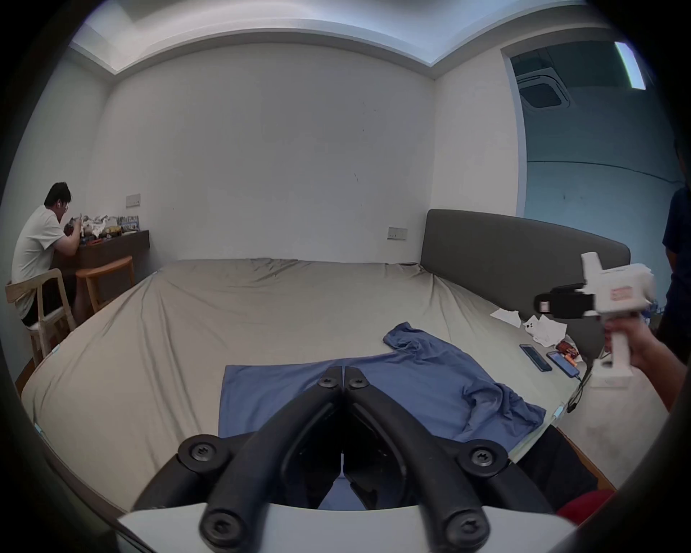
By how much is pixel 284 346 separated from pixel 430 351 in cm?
42.4

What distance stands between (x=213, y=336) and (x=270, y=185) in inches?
43.34

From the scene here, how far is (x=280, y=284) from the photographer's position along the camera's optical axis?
38.48 inches

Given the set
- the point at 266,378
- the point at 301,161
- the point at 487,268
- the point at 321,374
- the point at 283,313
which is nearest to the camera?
the point at 266,378

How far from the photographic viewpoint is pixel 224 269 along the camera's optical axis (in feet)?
3.617

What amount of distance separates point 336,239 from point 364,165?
606 mm

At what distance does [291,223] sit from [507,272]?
1382mm

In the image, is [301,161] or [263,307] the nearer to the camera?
[263,307]

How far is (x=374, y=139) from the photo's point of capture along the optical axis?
4.339 ft

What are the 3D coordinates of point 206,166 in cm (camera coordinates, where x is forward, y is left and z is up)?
(107.4, 97.3, 77.7)

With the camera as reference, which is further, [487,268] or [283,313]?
[487,268]

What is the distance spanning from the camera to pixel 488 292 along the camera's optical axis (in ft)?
3.284

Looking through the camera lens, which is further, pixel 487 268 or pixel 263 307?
pixel 487 268

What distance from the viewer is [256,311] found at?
69.4 cm

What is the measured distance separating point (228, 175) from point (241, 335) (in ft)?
3.841

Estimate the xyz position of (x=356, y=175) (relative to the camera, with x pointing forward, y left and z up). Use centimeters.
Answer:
(138.3, -7.7, 74.4)

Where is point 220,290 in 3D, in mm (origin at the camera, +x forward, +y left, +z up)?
(826, 572, -59)

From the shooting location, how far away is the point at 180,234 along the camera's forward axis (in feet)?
3.813

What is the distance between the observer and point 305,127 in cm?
117.6

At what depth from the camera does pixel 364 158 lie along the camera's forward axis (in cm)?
135.4

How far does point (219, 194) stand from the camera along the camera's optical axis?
1.169 metres

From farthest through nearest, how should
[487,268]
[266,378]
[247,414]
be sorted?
[487,268], [266,378], [247,414]

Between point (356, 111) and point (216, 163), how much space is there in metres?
1.087
